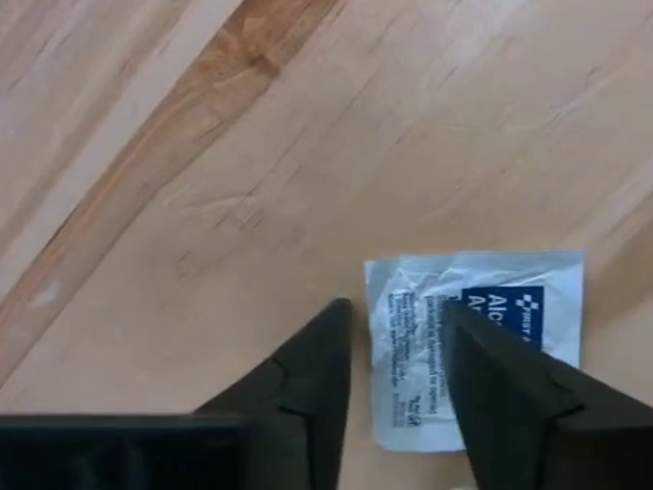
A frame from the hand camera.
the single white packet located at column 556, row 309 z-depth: 0.084 m
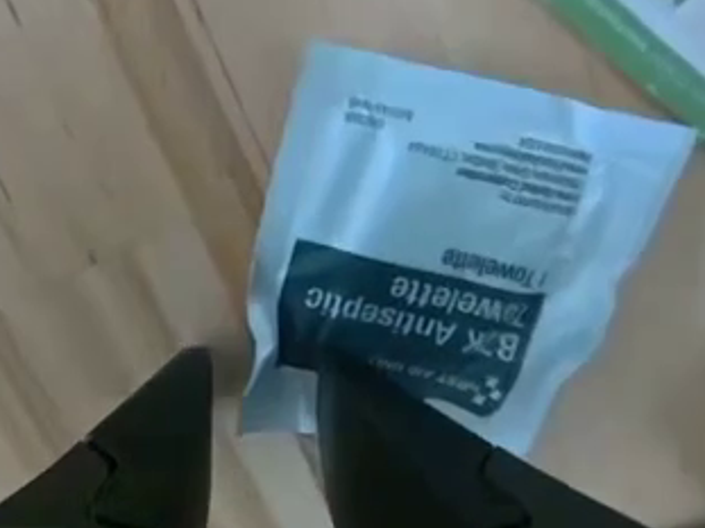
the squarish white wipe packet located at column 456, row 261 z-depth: 0.110 m
